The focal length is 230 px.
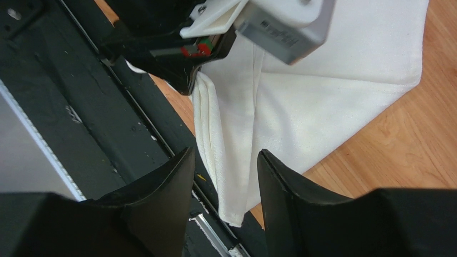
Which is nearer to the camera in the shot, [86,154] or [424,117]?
[424,117]

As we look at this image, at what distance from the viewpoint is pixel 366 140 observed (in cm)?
24.8

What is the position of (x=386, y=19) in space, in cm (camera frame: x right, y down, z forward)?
(17.0, -11.4, 24.0)

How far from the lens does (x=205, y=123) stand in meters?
0.23

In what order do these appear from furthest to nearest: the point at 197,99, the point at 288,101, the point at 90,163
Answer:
the point at 90,163
the point at 288,101
the point at 197,99

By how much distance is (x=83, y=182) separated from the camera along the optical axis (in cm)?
28.1

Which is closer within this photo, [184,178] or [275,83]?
[184,178]

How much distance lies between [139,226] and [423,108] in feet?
0.97

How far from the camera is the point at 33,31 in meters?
0.28

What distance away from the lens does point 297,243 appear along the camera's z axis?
2.57 inches

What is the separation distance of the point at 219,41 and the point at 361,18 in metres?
0.19

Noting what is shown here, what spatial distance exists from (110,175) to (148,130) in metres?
0.07

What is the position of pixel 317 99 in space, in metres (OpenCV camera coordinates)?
(0.101, -0.031, 0.252)

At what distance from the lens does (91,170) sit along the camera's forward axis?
279 millimetres

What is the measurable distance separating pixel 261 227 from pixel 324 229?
23.6 centimetres

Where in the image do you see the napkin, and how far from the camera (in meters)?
(300,96), 0.253 meters

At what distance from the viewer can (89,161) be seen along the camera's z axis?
0.28 m

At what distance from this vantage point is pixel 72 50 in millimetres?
280
